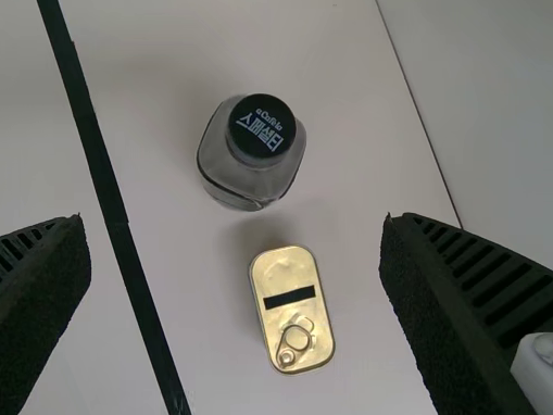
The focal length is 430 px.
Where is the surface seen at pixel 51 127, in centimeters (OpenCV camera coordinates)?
(-20.1, -7.2, 37.4)

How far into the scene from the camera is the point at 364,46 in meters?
0.43

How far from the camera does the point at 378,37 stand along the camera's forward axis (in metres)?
0.44

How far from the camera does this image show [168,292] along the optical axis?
376mm

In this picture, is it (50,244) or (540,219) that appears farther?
(540,219)

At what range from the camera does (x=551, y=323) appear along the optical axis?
72 mm

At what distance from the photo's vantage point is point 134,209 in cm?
37.8

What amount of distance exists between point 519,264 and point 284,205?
0.32 metres

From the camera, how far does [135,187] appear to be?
1.248 ft

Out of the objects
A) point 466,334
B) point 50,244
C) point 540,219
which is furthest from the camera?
point 540,219

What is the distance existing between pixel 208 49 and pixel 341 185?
18.3cm

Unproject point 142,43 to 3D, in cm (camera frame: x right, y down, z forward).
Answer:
(-12.6, -15.4, 39.5)

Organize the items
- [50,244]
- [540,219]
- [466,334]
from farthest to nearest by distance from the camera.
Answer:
[540,219]
[50,244]
[466,334]

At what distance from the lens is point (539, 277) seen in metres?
0.08

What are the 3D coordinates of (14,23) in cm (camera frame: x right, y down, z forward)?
(-24.0, -16.9, 37.8)

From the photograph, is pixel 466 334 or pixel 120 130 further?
pixel 120 130

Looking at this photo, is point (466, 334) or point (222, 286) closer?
point (466, 334)

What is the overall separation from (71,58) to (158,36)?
8.2cm

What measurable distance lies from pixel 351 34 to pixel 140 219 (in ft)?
0.91

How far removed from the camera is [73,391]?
0.35 meters

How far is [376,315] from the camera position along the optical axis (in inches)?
15.91

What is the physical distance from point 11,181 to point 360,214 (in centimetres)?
31.6

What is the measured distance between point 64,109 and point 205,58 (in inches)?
5.42
